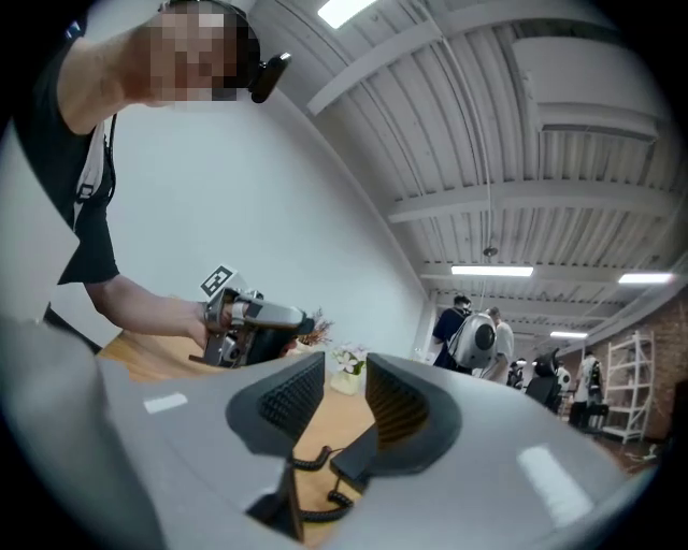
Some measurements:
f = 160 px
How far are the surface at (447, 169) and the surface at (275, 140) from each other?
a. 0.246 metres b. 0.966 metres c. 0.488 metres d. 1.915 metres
d
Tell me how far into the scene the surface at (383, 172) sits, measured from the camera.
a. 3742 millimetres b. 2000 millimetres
b
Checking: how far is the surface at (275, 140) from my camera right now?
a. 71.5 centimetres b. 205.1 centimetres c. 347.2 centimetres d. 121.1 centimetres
d
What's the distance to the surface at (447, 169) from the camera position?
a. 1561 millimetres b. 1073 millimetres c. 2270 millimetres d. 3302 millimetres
a
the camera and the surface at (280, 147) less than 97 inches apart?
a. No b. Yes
b
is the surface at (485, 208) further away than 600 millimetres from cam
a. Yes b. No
a
